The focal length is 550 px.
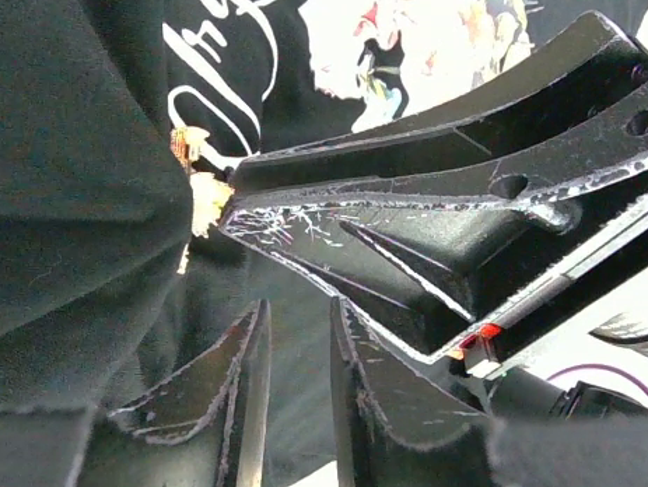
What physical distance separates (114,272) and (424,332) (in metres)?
0.10

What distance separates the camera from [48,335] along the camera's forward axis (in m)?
0.15

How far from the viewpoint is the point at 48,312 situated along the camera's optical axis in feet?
0.48

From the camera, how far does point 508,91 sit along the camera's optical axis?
0.531 ft

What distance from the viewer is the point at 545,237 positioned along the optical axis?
155 mm

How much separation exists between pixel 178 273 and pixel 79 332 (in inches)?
1.43

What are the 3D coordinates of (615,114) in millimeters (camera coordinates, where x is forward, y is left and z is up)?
(136, -72, 32)

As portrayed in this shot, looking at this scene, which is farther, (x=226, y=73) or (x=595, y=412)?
(x=595, y=412)

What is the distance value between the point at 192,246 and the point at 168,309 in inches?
0.92

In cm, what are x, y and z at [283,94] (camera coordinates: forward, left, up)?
(19.6, 1.5, 5.4)

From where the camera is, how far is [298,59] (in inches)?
7.74

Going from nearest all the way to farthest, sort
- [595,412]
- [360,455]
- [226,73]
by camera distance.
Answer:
[360,455]
[226,73]
[595,412]

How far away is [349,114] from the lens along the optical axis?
0.23 metres

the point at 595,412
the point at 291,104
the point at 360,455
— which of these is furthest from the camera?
the point at 595,412

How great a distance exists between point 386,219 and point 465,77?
0.552ft

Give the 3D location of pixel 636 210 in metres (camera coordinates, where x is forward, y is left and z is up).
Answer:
(0.136, -0.077, 0.008)

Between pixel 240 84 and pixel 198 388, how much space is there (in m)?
0.12

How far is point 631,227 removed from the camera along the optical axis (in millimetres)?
141

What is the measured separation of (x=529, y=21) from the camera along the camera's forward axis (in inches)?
13.05

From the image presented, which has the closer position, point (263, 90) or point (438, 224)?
point (438, 224)

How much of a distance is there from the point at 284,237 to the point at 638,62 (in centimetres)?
11.0

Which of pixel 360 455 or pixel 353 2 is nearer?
pixel 360 455

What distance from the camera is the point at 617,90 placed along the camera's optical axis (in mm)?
154
